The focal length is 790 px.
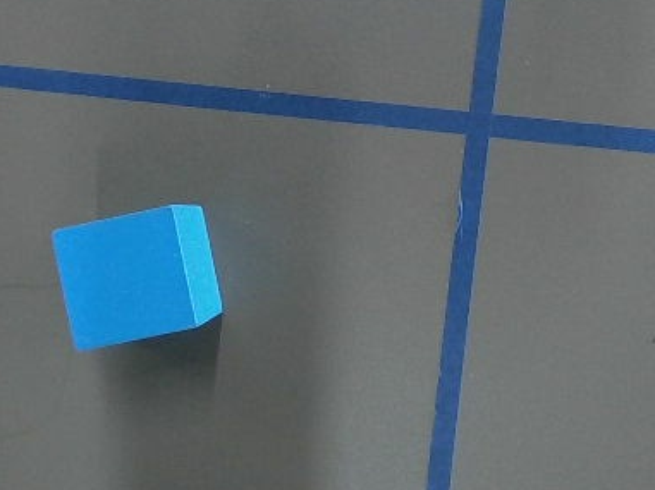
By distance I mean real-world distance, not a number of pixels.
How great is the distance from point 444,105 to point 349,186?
0.054 meters

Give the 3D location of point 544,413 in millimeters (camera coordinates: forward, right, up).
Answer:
(352, 94, -73)

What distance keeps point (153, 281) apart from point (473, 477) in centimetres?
16.6

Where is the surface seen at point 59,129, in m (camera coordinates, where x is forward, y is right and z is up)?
(0.357, -0.122, 0.052)

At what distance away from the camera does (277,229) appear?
0.354m

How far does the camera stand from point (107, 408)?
0.367 m

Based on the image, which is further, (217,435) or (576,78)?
(217,435)

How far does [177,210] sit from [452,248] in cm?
12.0

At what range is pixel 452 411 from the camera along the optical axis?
355mm

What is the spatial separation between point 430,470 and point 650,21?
21.7 cm

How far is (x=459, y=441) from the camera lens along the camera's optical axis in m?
0.356

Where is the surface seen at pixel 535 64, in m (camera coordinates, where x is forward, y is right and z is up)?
(0.339, 0.090, 0.078)

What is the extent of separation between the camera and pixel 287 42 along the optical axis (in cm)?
34.6

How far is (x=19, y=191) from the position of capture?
36.1 cm

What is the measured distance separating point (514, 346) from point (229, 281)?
129mm

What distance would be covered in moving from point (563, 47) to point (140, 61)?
0.186 m

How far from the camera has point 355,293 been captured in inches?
13.92

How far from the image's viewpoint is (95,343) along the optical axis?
31.1 cm

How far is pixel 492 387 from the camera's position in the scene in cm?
35.3
